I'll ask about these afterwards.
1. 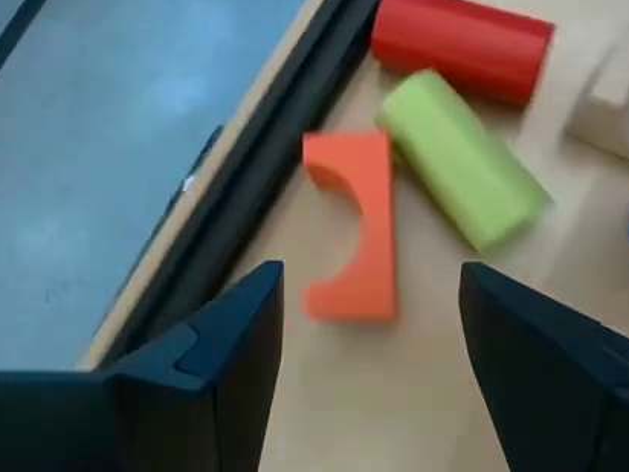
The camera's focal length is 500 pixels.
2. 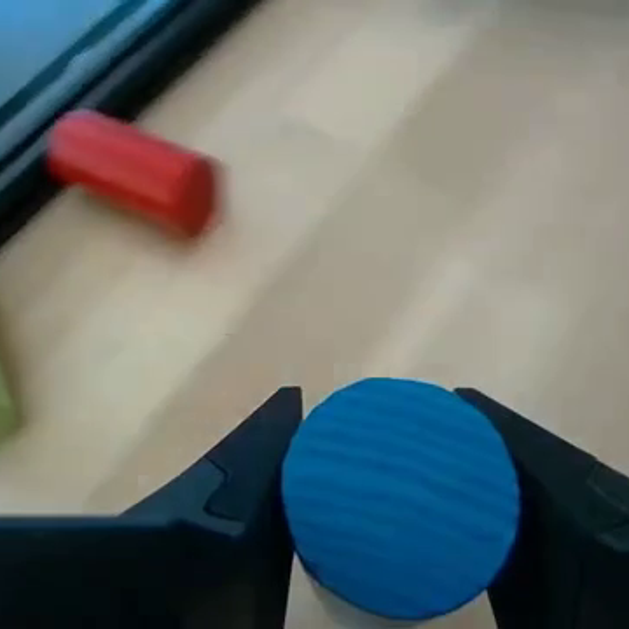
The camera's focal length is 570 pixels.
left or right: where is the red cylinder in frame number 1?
Right.
